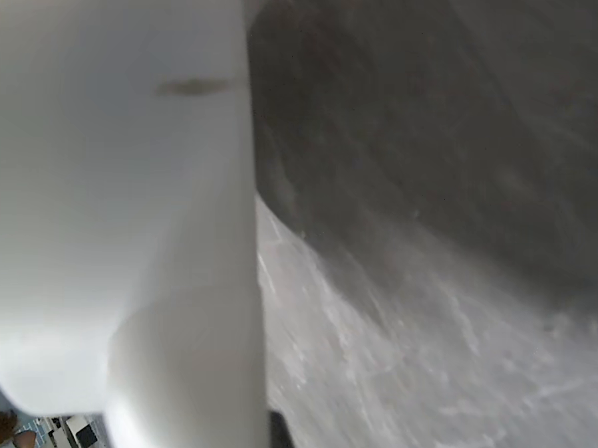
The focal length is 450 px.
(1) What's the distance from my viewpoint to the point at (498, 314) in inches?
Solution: 4.1 inches.
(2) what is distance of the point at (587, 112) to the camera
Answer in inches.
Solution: 3.0 inches.
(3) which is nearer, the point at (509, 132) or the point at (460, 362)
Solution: The point at (509, 132).
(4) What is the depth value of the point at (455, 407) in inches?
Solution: 4.9 inches.
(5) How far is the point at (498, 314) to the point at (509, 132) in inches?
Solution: 1.5 inches.
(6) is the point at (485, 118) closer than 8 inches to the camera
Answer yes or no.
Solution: Yes.
